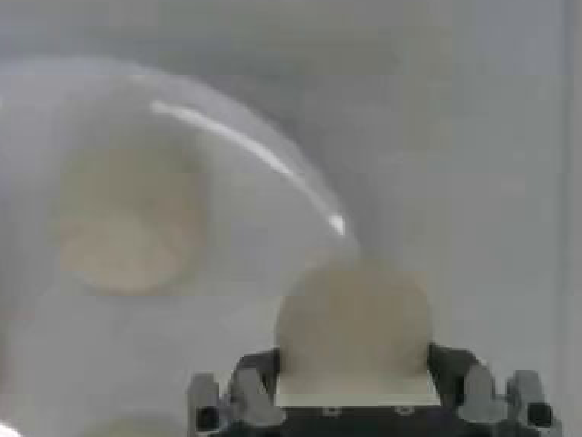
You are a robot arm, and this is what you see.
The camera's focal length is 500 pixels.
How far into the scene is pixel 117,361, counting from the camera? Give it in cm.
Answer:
28.7 cm
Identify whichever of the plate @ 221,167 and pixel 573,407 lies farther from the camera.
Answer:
pixel 573,407
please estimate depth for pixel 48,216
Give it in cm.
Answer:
27.8 cm
